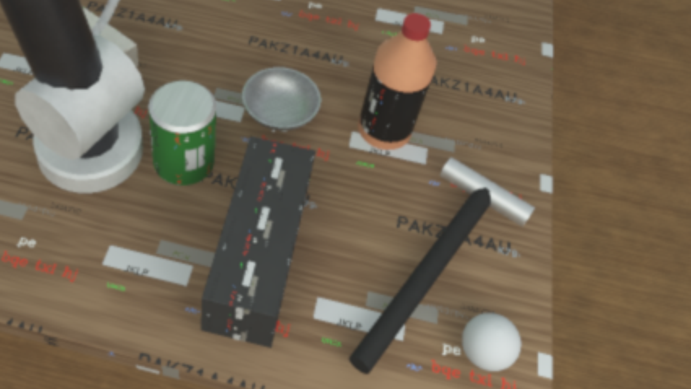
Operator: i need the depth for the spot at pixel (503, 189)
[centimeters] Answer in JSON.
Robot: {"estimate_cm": 93.8}
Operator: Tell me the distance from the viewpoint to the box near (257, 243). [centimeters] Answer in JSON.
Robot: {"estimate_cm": 78.6}
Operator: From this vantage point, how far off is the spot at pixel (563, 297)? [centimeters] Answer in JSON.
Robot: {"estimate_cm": 195.8}
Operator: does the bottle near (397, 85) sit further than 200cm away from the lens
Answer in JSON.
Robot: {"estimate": false}
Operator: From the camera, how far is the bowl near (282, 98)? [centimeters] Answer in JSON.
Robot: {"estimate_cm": 99.1}
